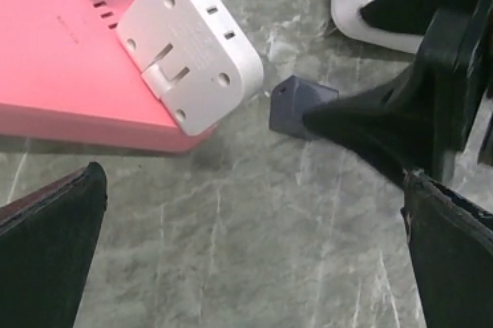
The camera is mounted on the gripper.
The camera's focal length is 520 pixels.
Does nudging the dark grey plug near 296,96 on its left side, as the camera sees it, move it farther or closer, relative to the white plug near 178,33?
Farther.
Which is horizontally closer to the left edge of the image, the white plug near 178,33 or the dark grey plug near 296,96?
The white plug.
